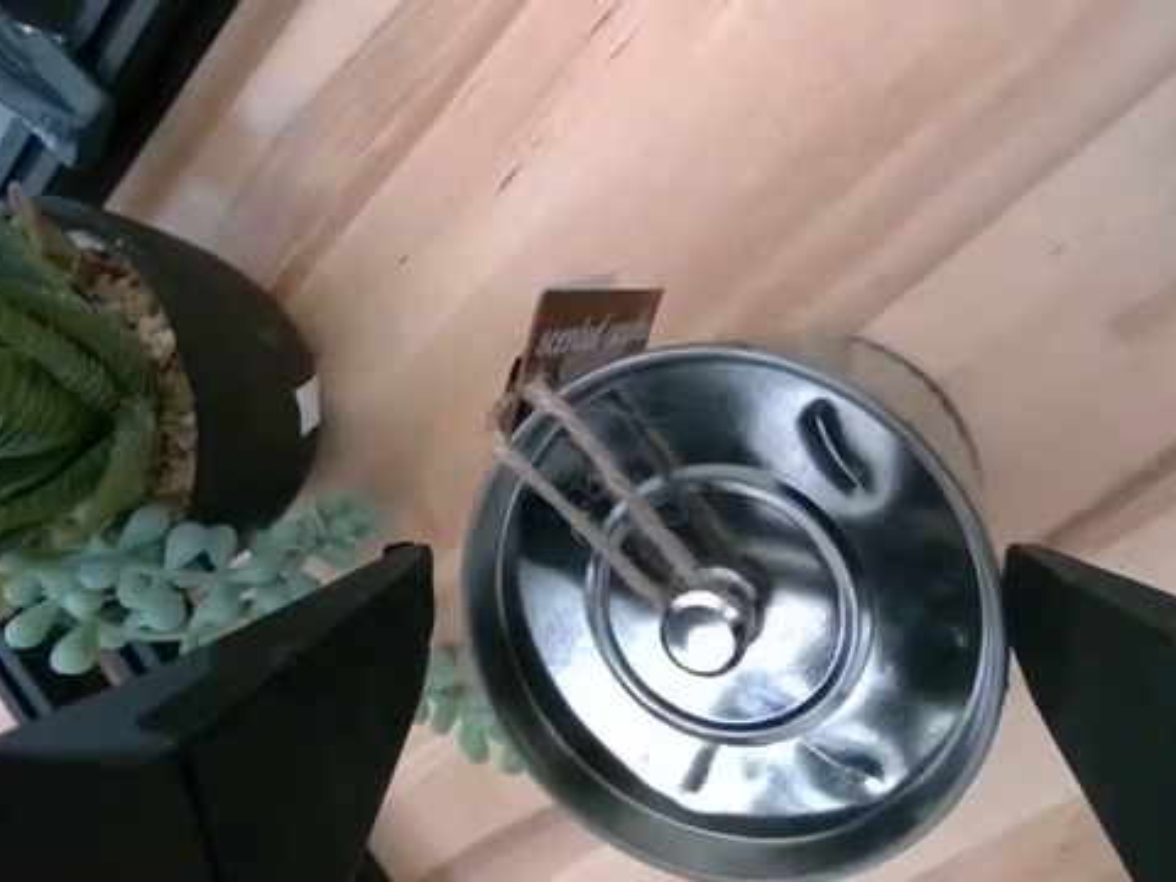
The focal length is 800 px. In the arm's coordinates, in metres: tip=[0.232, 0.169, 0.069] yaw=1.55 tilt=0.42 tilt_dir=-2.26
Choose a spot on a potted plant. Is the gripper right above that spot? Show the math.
Potted plant: pixel (13, 390)
Where the gripper would land: (741, 574)
Error right in the image ≈ -0.121 m
Error up in the image ≈ 0.026 m
Image right, in the arm's axes = (cos(yaw), sin(yaw)) = (cos(1.55), sin(1.55)) = (0.021, 1.000)
Image up, in the arm's axes = (-sin(yaw), cos(yaw)) = (-1.000, 0.021)
Move = error right * image right + error up * image up = -0.121 * (0.021, 1.000) + 0.026 * (-1.000, 0.021) = (-0.029, -0.120) m
Goal = tip + move = (0.232, 0.169) + (-0.029, -0.120) = (0.203, 0.049) m
Distance to move = sqrt((-0.029)^2 + (-0.120)^2) = 0.123 m
Lined up (within 0.02 m)? 0.123 >= 0.02, so no
